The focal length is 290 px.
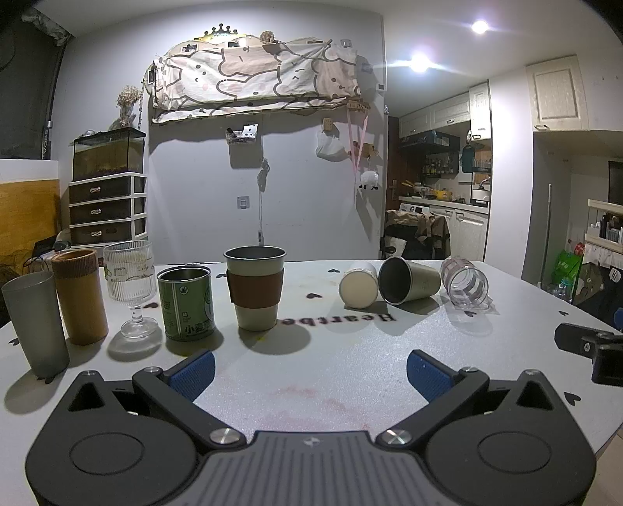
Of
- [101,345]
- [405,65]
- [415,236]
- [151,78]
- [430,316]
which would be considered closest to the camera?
[101,345]

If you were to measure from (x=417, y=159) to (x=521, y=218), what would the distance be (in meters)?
2.191

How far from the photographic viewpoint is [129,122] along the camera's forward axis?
38.73 inches

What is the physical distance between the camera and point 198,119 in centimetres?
109.3

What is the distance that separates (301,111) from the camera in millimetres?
1160

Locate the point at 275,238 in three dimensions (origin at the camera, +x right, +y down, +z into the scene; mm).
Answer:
(-167, -214, 1337)

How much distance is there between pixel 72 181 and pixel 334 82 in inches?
49.95

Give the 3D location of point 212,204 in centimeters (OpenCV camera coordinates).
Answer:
(-44.9, -36.4, 123.9)

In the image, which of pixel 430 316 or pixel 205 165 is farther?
pixel 205 165

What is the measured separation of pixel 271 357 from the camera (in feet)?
1.085

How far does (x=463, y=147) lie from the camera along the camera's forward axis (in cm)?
260.5

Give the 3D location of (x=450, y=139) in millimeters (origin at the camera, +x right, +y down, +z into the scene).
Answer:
(1536, -1591, 2648)

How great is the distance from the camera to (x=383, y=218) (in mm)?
1387

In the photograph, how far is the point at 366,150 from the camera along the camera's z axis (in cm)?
125.2

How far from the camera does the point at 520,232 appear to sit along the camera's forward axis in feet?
5.133

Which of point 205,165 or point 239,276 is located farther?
point 205,165

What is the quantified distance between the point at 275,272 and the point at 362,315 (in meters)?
0.165

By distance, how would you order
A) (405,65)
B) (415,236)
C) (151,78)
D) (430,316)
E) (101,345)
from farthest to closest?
(405,65) > (415,236) > (151,78) > (430,316) > (101,345)

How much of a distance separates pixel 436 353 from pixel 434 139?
3.052 m

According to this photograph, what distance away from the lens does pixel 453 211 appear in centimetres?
234.8

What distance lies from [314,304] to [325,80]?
114.4cm

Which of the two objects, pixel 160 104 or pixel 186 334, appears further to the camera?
pixel 160 104

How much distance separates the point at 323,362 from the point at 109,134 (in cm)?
127.4
